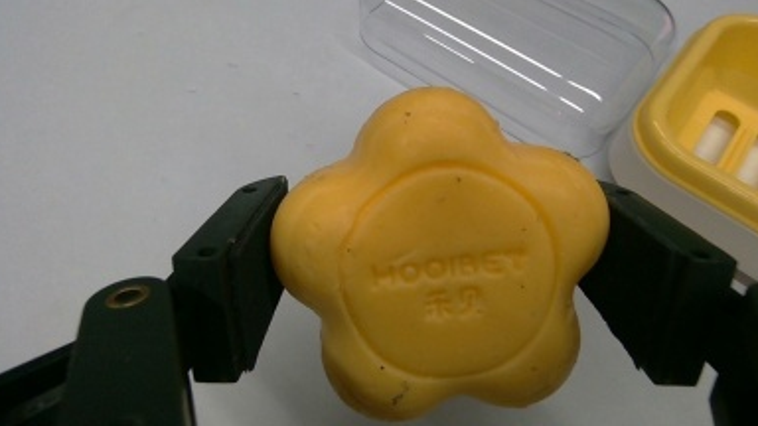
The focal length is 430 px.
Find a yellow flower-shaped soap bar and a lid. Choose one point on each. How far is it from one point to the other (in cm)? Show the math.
Yellow flower-shaped soap bar: at (441, 233), depth ≈ 6.7 cm
Lid: at (533, 34), depth ≈ 21.4 cm
Difference across the image ≈ 10.5 cm
Depth difference = 21.4 − 6.7 = 14.7 cm
Straight-line distance = √(difference across the image² + depth difference²) = √(10.5² + 14.7²) = 18.1 cm
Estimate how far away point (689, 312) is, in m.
0.07
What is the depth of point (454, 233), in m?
0.07
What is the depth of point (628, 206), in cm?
8.2
